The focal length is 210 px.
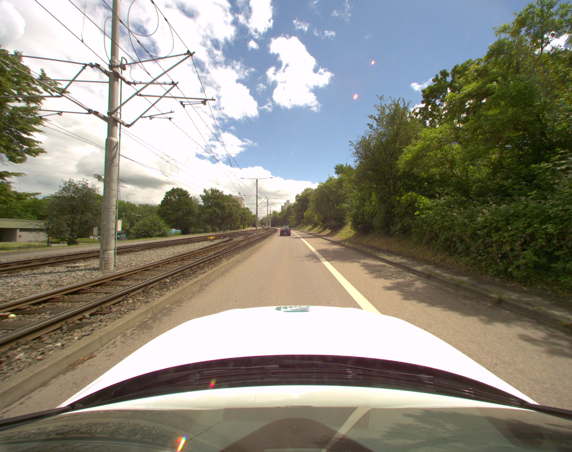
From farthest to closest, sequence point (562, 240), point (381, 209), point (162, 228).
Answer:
point (162, 228) → point (381, 209) → point (562, 240)

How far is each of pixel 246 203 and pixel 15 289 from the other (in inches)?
1460

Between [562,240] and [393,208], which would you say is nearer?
[562,240]

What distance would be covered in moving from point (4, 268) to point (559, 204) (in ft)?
49.3

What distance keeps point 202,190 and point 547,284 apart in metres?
54.4

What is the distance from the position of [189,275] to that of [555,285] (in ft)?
29.4

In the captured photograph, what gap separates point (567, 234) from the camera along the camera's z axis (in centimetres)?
412

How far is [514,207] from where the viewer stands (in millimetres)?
5432

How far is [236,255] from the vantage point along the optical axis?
10645 millimetres

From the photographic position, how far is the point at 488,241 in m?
5.68

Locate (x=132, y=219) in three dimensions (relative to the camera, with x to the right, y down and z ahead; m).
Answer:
(-55.54, -2.00, 75.57)

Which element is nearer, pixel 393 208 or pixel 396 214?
pixel 393 208

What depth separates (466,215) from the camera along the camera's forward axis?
6.70 m

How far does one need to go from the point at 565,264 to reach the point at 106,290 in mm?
9935

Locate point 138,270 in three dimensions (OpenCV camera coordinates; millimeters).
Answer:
(-5057, 1492, 7118)

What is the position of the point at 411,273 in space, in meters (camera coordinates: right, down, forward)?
(3.79, 1.50, 6.71)

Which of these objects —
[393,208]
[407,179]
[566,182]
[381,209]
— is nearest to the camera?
[566,182]

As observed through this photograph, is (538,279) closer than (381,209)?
Yes

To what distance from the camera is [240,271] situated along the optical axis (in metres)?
7.47

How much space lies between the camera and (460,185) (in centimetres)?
852

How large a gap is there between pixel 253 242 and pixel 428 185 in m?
14.2

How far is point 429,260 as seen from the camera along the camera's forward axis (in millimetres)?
8057

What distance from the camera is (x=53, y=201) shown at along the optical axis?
24.1 metres
